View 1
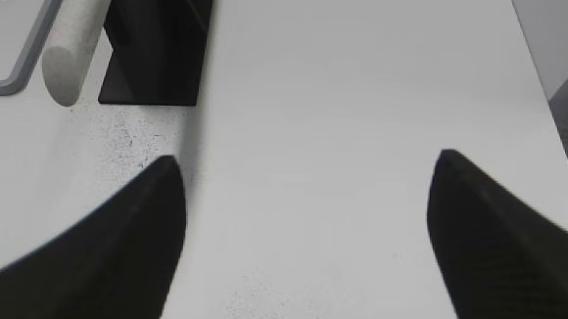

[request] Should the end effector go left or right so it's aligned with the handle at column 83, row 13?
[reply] Left
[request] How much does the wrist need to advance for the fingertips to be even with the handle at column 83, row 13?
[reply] About 15.7 cm
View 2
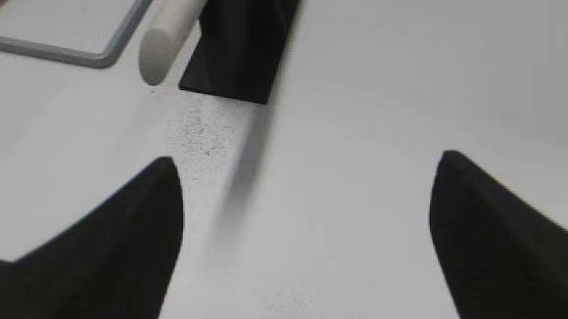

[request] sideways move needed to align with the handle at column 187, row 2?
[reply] 6.6 cm left
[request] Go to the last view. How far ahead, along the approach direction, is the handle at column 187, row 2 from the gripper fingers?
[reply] About 17.1 cm
